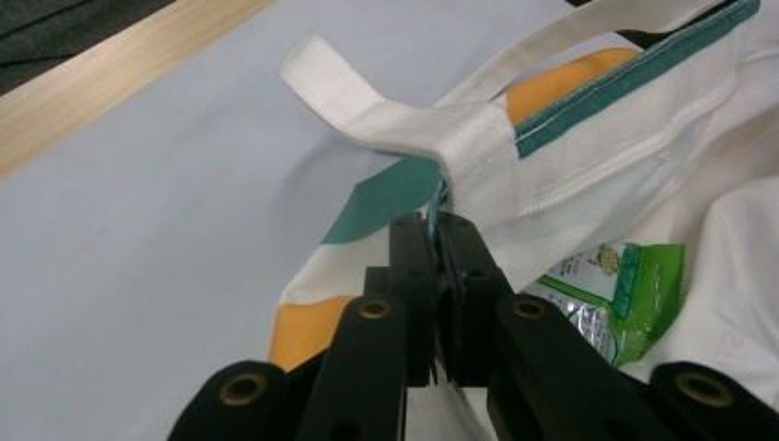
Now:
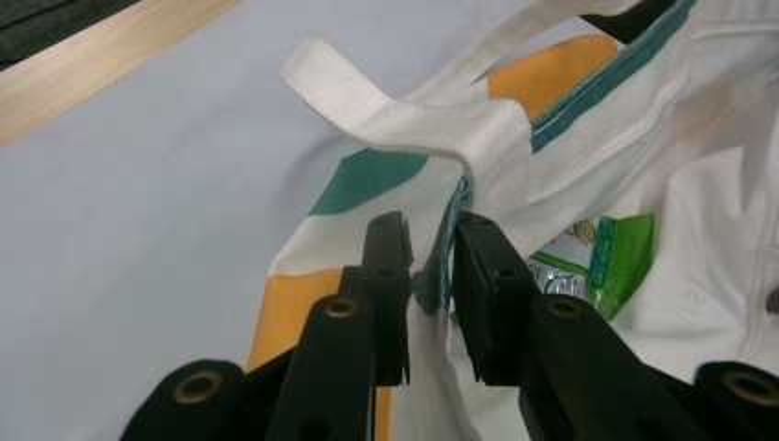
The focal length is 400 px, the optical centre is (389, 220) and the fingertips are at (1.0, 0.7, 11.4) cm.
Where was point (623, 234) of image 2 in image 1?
[649, 263]
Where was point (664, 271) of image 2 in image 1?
[698, 310]
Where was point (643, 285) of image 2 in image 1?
[675, 325]
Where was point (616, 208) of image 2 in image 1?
[642, 234]
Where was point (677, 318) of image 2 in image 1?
[712, 361]
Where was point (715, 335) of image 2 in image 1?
[756, 380]
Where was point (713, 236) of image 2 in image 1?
[755, 270]
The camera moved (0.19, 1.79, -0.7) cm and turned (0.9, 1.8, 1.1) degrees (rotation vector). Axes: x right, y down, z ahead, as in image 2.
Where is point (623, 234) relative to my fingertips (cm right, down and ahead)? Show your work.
In image 1: (649, 263)
Lens distortion: small
Without the rotation = (649, 263) rotated by (-0.9, -1.8, -1.1) degrees = (633, 264)
Disparity in y = 264 - 234 = 30 px
Pixels from centre = 264 - 220 = 44 px
Depth = (focal length * move down - pixels from centre * move ahead) / disparity = (400 * 1.79 - 44 * (-0.7)) / 30 = (716 - (-30.8)) / 30 = 746.8 / 30 = 24.9 cm
Right of the camera: about 14.7 cm
Down from the camera: about 0.8 cm
From the fingertips = (right, down, depth) - fingertips = (14.7, 0.8, 24.9) - (1.0, 0.7, 11.4) = (13.7, 0.1, 13.5) cm
Between the fingers? no
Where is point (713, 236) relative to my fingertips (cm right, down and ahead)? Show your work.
In image 1: (755, 270)
Lens distortion: small
Without the rotation = (755, 270) rotated by (-0.9, -1.8, -1.1) degrees = (734, 268)
Disparity in y = 268 - 236 = 32 px
Pixels from centre = 268 - 220 = 48 px
Depth = (focal length * move down - pixels from centre * move ahead) / disparity = (400 * 1.79 - 48 * (-0.7)) / 32 = (716 - (-33.6)) / 32 = 749.6 / 32 = 23.4 cm
Right of the camera: about 19.2 cm
Down from the camera: about 0.9 cm
From the fingertips = (right, down, depth) - fingertips = (19.2, 0.9, 23.4) - (1.0, 0.7, 11.4) = (18.2, 0.2, 12.0) cm
Between the fingers? no
